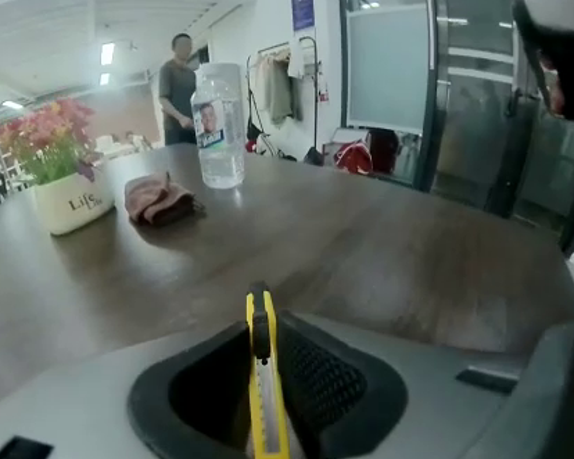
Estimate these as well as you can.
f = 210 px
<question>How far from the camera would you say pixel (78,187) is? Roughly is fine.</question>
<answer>~210 mm</answer>
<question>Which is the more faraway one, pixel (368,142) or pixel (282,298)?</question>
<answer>pixel (368,142)</answer>
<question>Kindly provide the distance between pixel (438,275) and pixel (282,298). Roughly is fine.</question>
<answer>~140 mm</answer>
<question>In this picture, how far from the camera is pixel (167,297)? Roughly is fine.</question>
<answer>~147 mm</answer>
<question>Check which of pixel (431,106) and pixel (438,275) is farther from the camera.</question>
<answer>pixel (431,106)</answer>
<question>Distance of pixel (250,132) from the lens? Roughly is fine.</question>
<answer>~2476 mm</answer>
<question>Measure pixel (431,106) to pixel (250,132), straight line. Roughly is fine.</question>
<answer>~2010 mm</answer>
